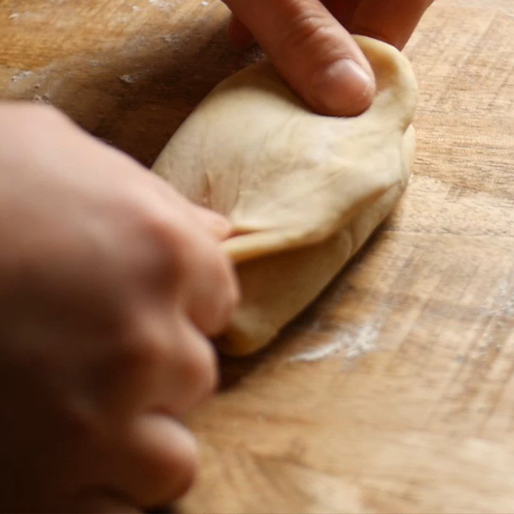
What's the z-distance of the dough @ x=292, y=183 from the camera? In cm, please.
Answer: 36.3
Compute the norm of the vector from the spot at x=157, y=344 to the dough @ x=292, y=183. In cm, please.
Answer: 9.8
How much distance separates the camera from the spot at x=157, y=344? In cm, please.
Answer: 28.4
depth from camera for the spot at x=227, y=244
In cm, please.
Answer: 35.0
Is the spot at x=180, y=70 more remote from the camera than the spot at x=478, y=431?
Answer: Yes.
